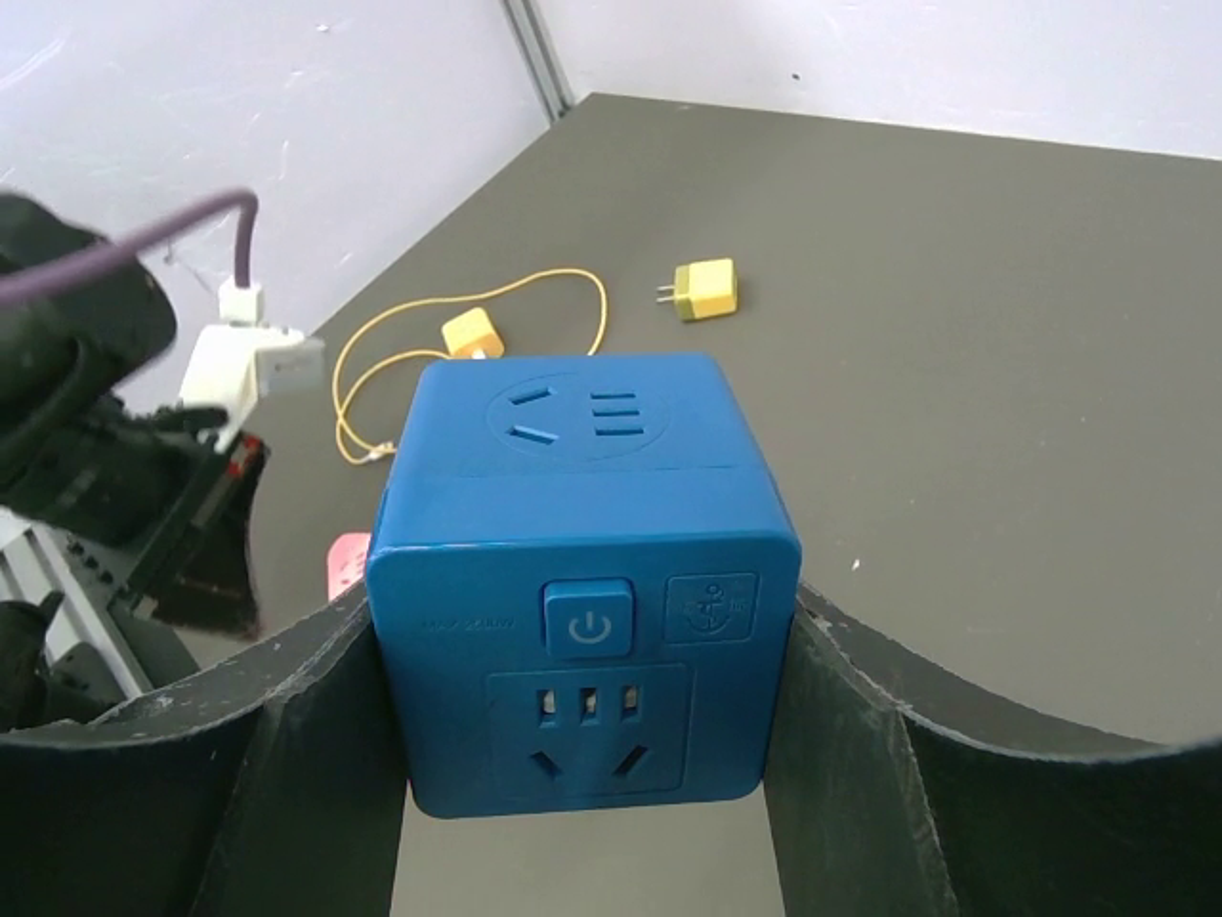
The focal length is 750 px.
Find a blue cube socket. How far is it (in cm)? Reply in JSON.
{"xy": [583, 574], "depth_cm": 9.9}
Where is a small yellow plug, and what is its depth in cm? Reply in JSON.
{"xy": [703, 289], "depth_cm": 56.4}
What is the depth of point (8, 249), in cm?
24.3
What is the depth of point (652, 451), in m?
0.114
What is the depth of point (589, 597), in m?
0.099
